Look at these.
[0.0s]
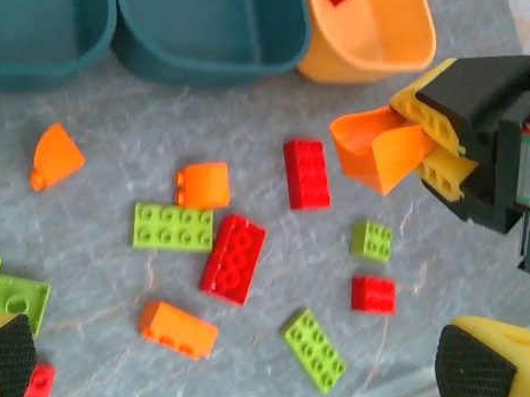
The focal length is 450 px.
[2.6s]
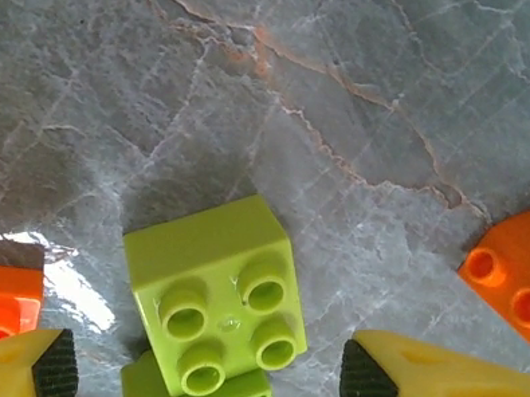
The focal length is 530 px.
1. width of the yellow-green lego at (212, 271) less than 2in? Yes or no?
Yes
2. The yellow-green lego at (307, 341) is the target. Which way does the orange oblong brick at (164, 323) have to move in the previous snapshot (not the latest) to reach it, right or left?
Right
